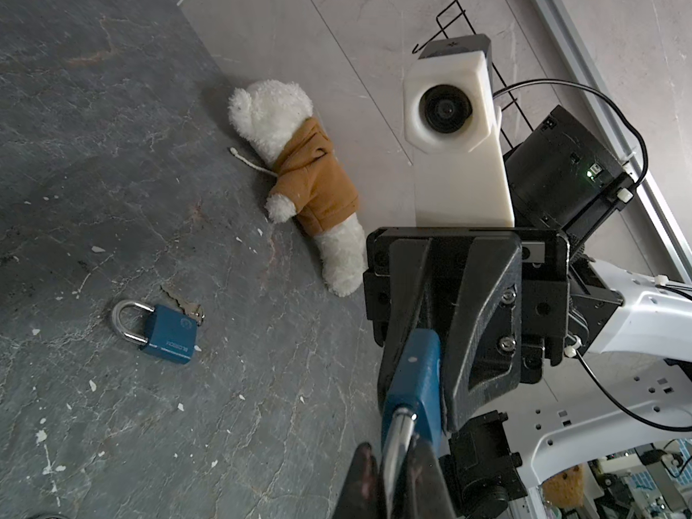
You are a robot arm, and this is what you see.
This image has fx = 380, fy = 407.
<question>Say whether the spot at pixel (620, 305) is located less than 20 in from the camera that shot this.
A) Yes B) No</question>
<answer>A)</answer>
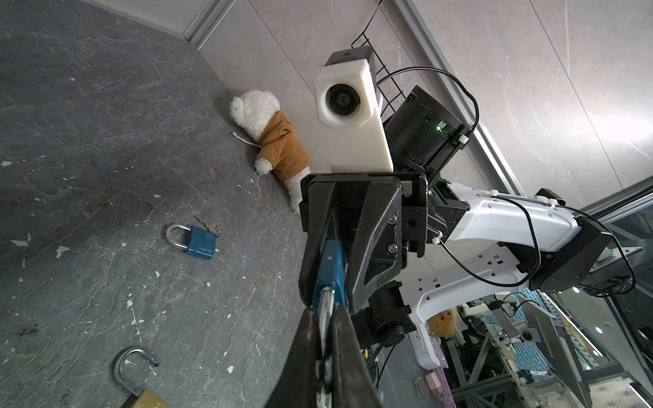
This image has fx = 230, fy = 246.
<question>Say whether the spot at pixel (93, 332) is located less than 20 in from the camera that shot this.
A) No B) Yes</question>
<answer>B)</answer>
